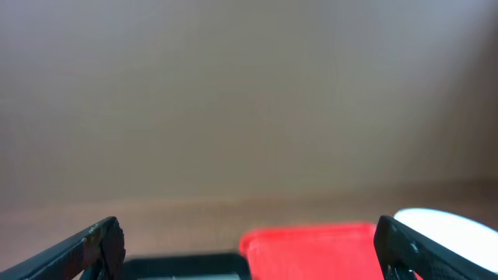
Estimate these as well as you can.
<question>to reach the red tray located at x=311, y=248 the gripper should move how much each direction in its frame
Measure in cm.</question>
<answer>right: 11.3; down: 30.6; forward: 25.4</answer>
